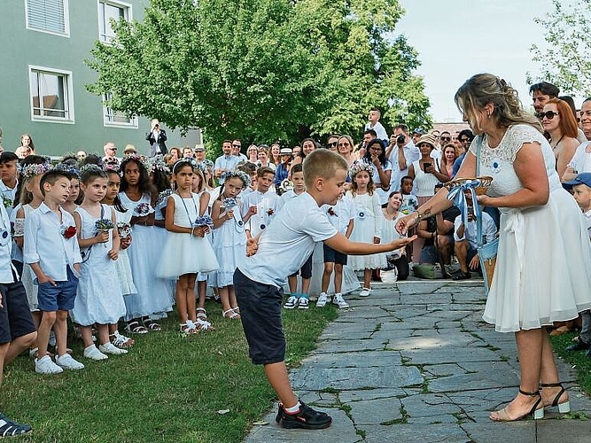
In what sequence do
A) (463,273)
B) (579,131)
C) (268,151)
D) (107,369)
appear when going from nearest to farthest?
(107,369), (579,131), (463,273), (268,151)

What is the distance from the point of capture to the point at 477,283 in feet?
37.6

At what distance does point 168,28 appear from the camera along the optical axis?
97.4 ft

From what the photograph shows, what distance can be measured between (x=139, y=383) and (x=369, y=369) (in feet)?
6.22

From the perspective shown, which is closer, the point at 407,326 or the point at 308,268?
the point at 407,326

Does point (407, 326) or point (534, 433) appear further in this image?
point (407, 326)

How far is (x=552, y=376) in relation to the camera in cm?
488

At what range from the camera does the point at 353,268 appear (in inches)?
453

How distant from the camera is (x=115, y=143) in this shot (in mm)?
31358

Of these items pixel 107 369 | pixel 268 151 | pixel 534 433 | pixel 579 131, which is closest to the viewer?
pixel 534 433

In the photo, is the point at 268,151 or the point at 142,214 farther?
the point at 268,151

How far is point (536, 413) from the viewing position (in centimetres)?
475

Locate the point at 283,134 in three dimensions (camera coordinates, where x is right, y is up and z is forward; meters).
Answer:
(-0.47, 3.60, 31.19)

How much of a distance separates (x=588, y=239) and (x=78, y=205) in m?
4.79

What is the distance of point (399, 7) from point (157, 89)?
23.5 metres

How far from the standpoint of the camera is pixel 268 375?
487 centimetres

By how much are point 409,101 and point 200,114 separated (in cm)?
1882

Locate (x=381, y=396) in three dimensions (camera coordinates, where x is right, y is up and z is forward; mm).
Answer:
(627, -1276, 5517)

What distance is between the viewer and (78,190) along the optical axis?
707cm

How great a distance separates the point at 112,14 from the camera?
31779 millimetres

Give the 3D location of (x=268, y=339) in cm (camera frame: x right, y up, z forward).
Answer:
(-18, -76, 484)

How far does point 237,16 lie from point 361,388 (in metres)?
25.9

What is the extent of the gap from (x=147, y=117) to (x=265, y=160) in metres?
15.6
